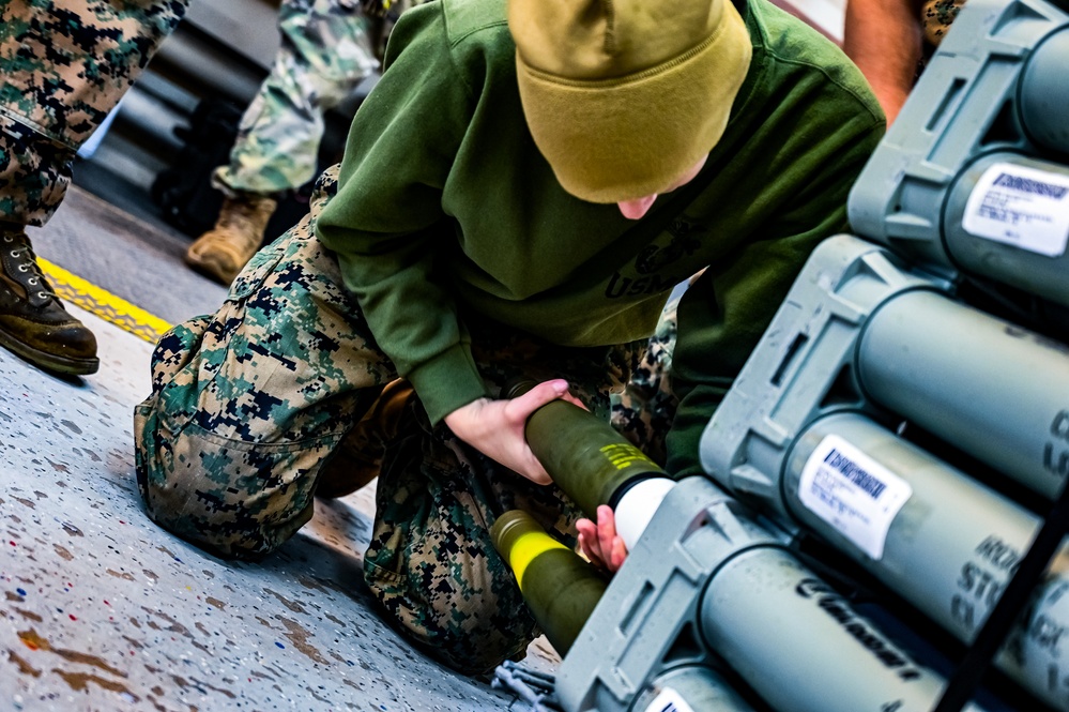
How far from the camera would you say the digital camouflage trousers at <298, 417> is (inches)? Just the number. 79.9
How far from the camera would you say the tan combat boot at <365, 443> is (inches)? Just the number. 91.6
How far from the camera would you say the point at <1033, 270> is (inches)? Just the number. 52.8
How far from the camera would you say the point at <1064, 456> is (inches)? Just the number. 50.4
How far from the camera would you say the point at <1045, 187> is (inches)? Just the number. 52.3
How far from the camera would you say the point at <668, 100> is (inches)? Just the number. 62.8
